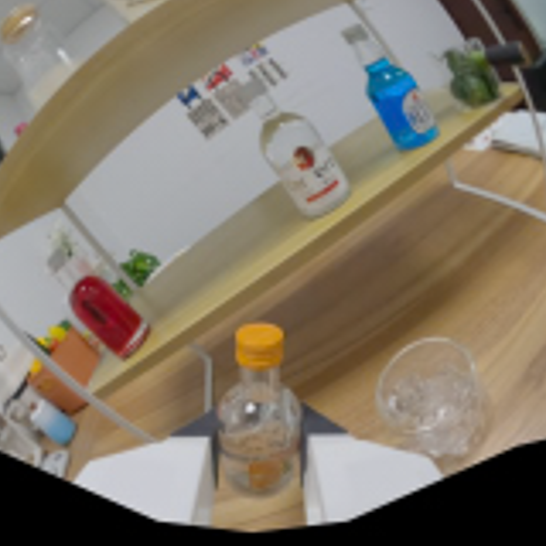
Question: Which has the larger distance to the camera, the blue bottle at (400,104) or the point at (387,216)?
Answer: point at (387,216)

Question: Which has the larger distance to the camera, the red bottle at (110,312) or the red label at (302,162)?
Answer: red bottle

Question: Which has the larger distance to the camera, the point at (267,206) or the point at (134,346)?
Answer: point at (267,206)

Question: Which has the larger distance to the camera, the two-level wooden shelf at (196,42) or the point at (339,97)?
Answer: point at (339,97)

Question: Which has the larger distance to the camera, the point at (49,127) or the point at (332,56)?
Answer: point at (332,56)

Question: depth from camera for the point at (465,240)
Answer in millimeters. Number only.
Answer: 304

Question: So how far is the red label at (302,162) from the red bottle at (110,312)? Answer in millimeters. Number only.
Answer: 169

